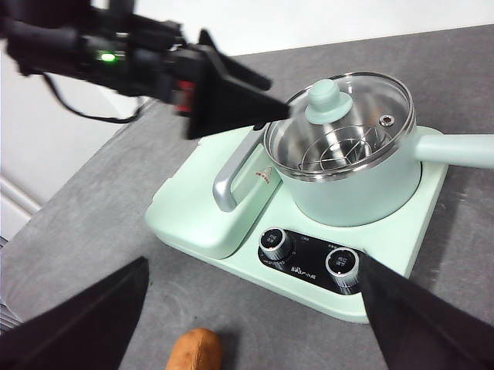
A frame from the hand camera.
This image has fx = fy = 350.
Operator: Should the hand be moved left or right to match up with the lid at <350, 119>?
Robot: right
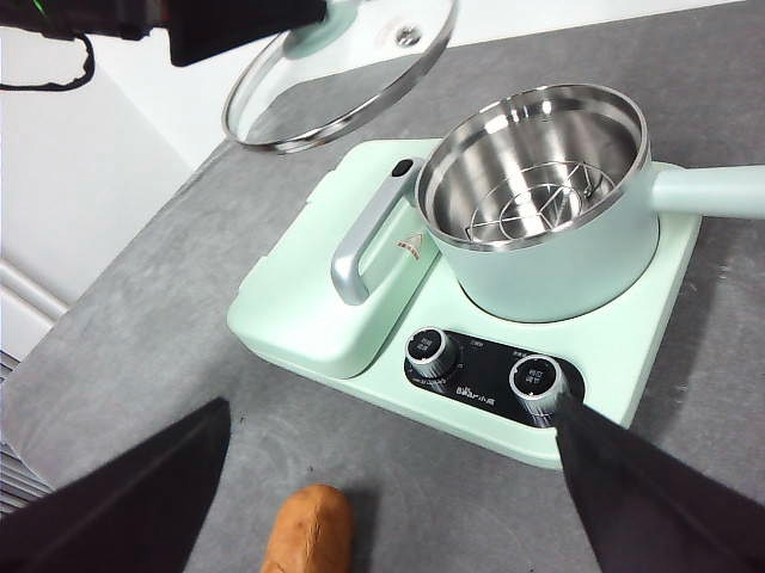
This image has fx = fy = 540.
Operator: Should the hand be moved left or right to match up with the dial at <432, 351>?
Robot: right
